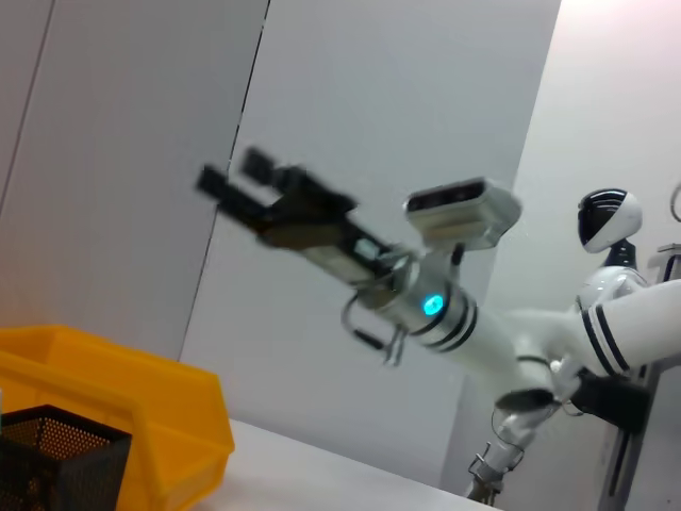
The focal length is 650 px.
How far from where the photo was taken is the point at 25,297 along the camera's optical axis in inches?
23.99

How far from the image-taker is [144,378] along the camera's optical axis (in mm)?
620

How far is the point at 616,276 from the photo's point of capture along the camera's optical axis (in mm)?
1893

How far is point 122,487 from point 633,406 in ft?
5.79

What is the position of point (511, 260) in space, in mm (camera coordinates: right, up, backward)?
(677, -8, -2474)

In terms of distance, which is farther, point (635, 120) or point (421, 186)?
point (635, 120)

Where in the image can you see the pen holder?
(60, 458)

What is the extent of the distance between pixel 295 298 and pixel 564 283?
5.839 ft

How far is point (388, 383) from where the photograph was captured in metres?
0.90

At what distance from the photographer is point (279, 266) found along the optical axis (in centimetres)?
92.6

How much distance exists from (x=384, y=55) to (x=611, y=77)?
182.2cm

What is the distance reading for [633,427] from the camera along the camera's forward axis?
74.60 inches

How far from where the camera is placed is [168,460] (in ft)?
1.95

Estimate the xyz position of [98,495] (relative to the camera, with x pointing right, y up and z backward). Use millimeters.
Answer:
(-146, -148, -407)

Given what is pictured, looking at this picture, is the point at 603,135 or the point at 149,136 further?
the point at 603,135

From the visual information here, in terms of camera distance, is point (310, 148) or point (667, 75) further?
point (667, 75)

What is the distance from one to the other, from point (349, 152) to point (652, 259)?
1531mm

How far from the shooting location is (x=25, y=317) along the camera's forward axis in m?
0.62
